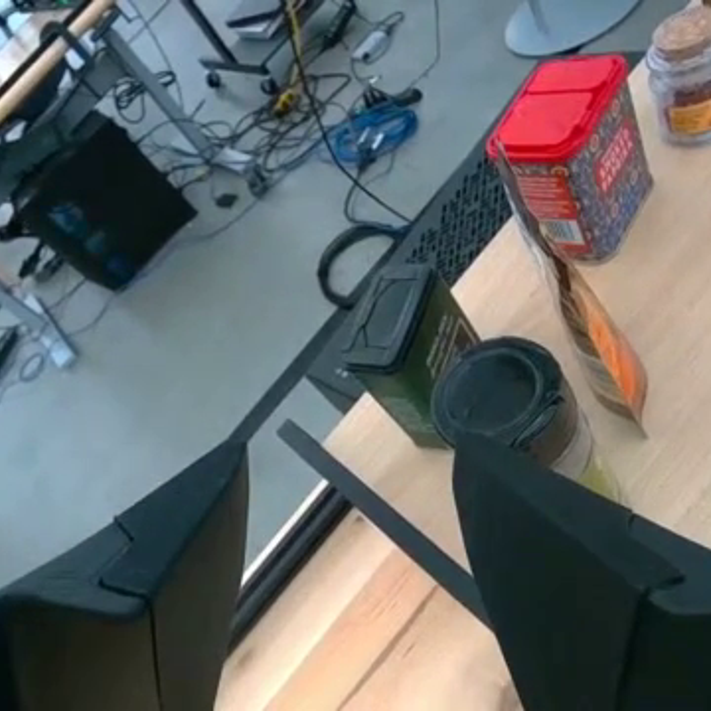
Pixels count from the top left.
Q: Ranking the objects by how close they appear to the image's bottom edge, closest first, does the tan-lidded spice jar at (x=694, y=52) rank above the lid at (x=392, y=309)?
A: no
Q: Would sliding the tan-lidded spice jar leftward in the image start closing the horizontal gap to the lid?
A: yes
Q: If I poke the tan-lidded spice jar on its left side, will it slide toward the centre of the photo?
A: no
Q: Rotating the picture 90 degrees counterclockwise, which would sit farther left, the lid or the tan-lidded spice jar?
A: the tan-lidded spice jar
